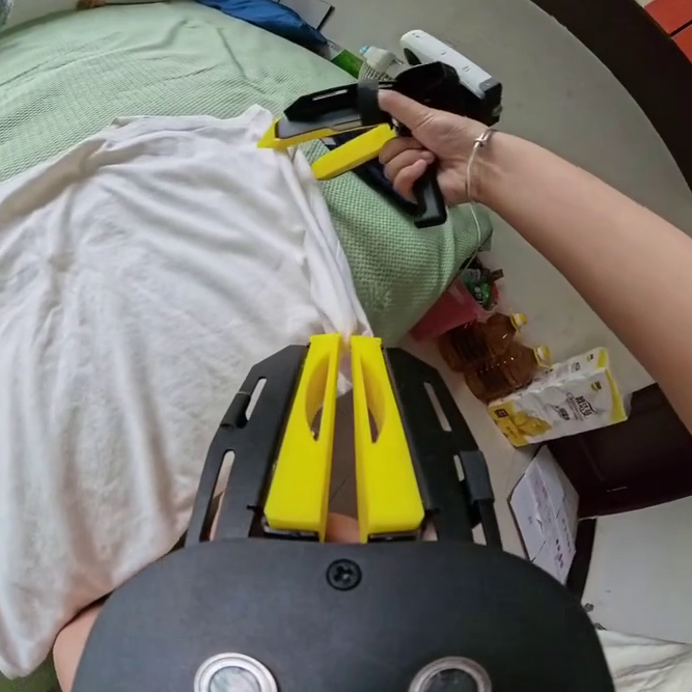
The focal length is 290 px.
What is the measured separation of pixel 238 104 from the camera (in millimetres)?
346

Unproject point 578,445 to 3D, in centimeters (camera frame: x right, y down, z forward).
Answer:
(142.9, 60.9, 137.6)

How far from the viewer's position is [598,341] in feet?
2.88

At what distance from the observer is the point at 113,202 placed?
0.20 metres

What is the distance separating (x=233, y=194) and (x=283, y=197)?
5.8cm

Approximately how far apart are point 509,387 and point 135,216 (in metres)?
1.29

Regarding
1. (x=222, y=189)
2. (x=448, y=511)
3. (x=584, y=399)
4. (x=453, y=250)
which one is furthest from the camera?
(x=584, y=399)

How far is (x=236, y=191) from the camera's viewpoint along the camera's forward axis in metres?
0.28

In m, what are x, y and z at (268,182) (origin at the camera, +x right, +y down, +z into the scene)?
(-0.092, -0.192, 0.304)

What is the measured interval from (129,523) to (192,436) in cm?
8.1

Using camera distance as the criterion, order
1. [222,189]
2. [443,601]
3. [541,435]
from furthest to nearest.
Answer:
[541,435] > [222,189] > [443,601]

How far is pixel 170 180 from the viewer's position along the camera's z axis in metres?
0.24

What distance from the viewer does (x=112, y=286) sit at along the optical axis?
18.3 cm

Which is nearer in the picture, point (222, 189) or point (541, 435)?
point (222, 189)

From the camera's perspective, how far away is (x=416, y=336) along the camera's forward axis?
1.13 metres

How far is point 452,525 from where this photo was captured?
59mm

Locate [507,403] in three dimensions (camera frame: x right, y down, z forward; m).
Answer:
(0.705, 0.247, 1.134)

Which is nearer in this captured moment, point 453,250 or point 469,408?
point 453,250

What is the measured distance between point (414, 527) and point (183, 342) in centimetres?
20.5

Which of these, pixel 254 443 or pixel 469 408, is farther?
pixel 469 408

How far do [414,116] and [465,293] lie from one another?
770 millimetres

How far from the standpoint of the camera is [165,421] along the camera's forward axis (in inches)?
7.01
